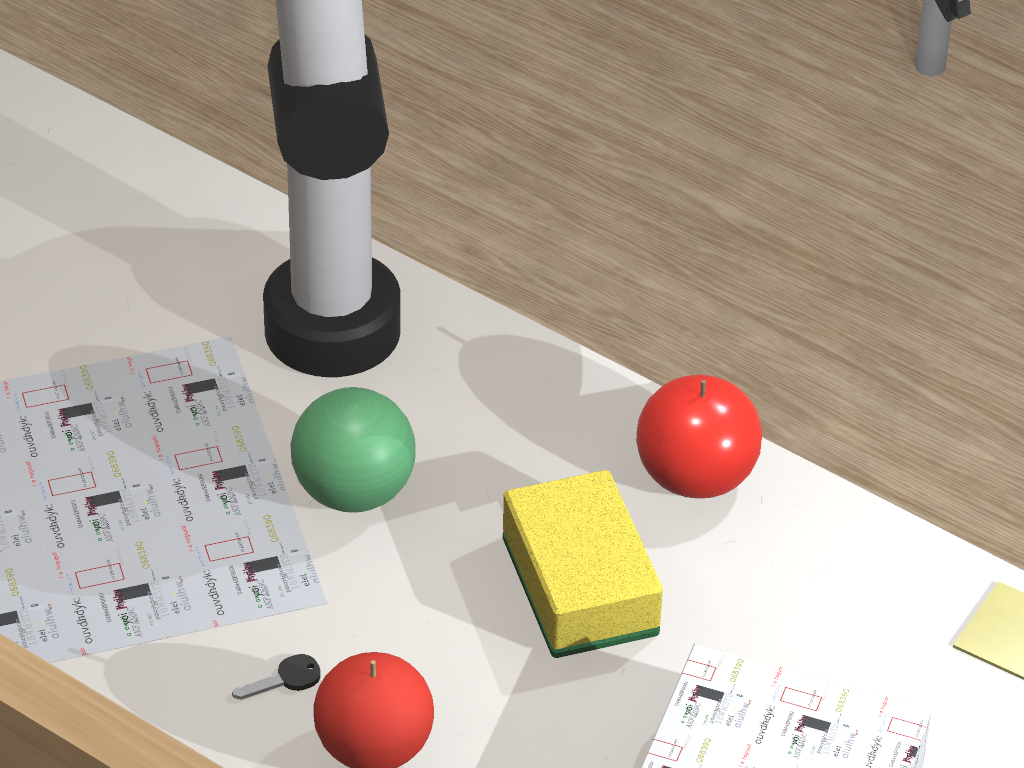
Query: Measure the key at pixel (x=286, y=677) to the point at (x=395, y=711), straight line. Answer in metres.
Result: 0.09
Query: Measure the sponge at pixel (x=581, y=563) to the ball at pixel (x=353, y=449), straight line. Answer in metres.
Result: 0.13
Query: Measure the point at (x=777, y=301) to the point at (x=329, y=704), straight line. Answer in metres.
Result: 1.30
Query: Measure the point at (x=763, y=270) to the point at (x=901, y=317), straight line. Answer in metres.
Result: 0.13
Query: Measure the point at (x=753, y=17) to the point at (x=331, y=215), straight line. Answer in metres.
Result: 1.41
